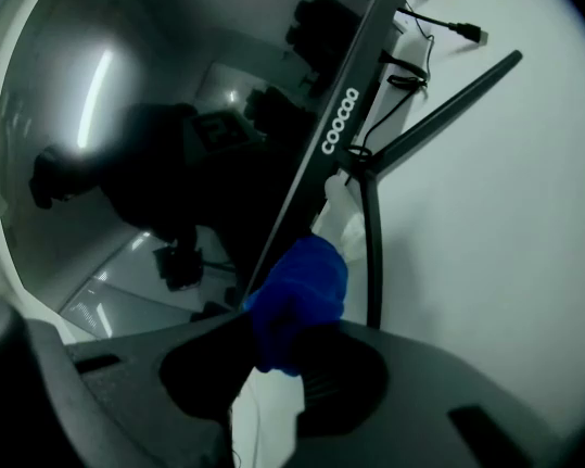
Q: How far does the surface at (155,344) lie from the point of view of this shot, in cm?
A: 4.6cm from the camera.
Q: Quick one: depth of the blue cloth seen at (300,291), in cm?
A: 8.5cm, roughly.
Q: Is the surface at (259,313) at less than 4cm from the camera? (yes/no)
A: No.
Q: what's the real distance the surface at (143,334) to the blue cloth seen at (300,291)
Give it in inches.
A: It's about 3.1in.
